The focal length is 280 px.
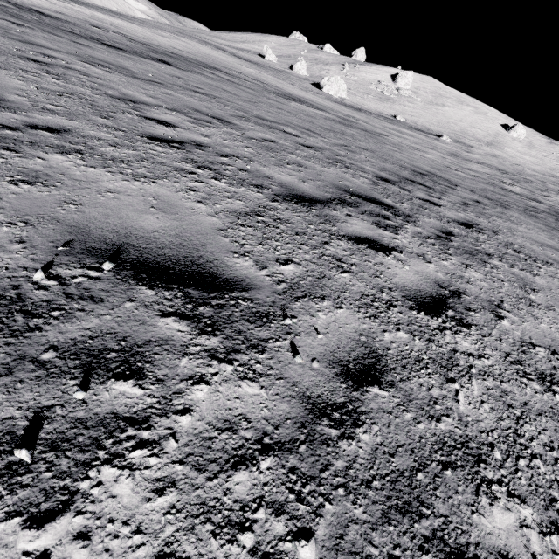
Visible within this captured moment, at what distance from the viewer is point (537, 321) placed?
3.09 metres

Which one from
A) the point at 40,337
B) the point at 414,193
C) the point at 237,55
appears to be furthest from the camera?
the point at 237,55

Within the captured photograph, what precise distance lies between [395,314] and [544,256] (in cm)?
568

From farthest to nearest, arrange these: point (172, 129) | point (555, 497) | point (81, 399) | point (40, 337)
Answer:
point (172, 129) → point (555, 497) → point (40, 337) → point (81, 399)

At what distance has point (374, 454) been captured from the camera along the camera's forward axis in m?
1.33

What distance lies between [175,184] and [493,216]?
846cm

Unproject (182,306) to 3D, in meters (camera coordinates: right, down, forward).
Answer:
(-0.59, 0.16, 1.69)

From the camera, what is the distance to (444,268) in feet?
11.4

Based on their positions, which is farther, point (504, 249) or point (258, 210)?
point (504, 249)

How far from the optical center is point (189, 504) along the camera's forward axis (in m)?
0.99

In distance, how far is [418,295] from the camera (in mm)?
2725

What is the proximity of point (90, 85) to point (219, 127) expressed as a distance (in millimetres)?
2459

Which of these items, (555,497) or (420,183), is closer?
(555,497)

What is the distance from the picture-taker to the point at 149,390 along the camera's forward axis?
124cm

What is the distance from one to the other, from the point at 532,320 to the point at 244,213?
3.36m

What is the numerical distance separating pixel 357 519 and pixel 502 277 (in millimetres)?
4069

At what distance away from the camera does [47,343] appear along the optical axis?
50.4 inches

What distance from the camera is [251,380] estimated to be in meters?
1.44

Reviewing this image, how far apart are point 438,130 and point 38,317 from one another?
175ft

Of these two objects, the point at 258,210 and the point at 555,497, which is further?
the point at 258,210

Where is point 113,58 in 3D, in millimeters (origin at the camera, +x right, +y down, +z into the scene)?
(-5200, -6919, 8734)

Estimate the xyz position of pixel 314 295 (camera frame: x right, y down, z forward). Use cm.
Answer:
(27, 13, 219)

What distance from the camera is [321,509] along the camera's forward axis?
42.9 inches
